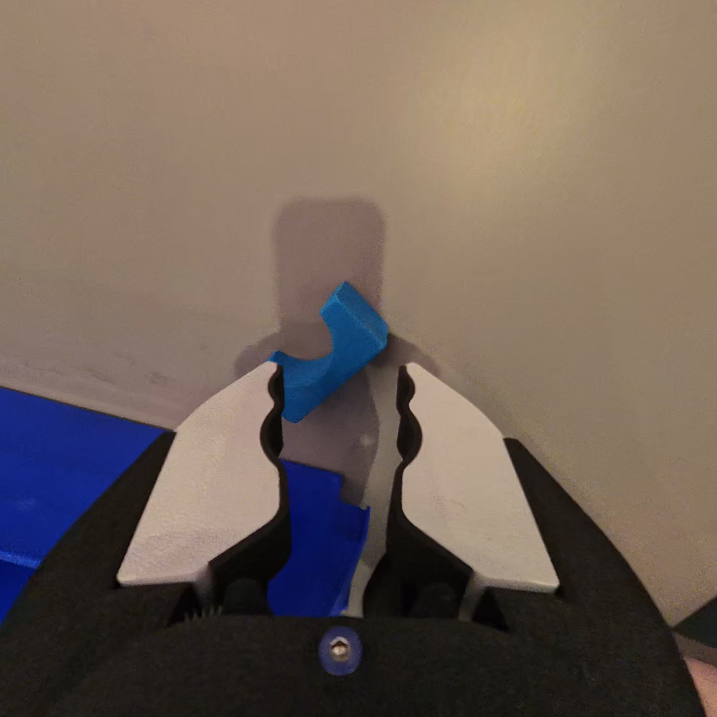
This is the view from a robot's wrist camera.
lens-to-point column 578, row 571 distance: 62 millimeters
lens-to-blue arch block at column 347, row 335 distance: 154 millimeters
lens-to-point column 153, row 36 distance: 149 millimeters
